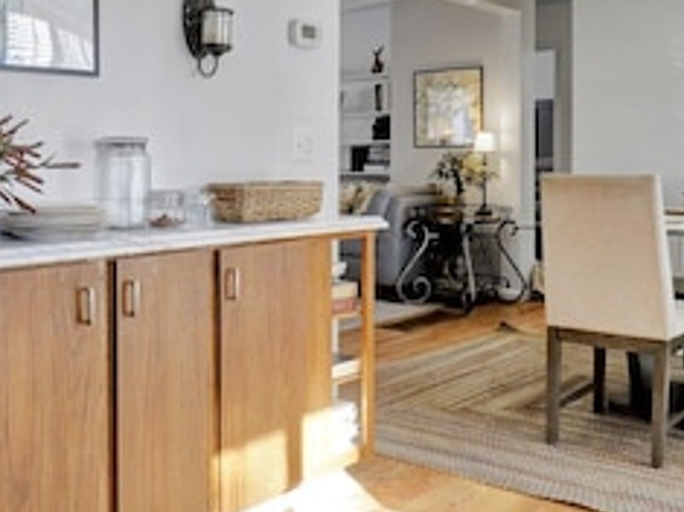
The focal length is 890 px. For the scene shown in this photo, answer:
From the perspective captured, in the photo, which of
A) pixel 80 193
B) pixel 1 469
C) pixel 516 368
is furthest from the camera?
pixel 516 368

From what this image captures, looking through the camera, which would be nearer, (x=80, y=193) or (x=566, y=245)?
(x=80, y=193)

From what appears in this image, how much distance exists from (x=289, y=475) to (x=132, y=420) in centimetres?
68

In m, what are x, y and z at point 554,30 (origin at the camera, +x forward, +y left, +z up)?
(8.22, -1.94, 2.11)

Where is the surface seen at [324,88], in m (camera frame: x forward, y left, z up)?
(3.31, 0.07, 0.64)

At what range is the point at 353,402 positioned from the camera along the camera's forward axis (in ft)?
10.1

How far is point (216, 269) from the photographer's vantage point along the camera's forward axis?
7.73 ft

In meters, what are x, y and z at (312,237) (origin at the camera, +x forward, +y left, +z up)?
(2.68, 0.10, 0.06)

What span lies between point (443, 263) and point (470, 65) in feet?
5.96

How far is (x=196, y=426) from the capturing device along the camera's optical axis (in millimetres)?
2354

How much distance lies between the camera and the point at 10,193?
2.25m

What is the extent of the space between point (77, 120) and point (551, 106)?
6.80 metres

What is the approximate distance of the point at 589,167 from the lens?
565 cm

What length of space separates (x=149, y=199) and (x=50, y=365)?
677 millimetres

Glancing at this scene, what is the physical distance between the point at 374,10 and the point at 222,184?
6.72 m

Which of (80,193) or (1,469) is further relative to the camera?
(80,193)

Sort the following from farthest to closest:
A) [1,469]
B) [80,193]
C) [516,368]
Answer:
[516,368] > [80,193] > [1,469]

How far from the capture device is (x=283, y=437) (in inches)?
105

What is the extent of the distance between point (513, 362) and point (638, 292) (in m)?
1.69

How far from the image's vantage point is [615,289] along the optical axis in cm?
326

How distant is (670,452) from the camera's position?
3.44 meters

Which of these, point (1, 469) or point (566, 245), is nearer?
point (1, 469)

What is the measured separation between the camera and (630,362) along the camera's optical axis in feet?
13.3
